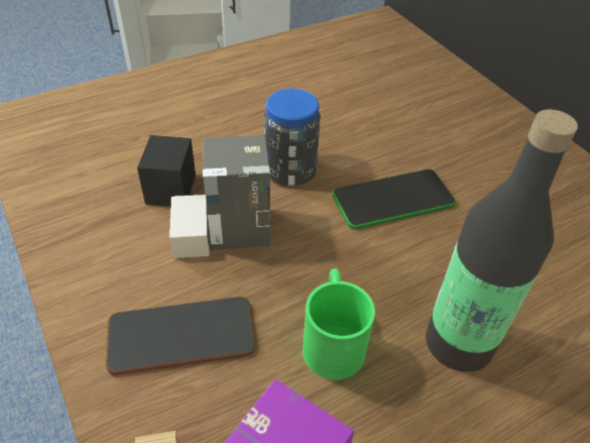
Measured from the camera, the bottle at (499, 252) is 48.3 cm away.
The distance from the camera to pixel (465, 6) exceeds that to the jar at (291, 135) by 26.0 cm.
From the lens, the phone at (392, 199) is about 78.2 cm away.
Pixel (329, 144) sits 87.0 cm from the camera.
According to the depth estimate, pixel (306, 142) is 74.8 cm from the camera.
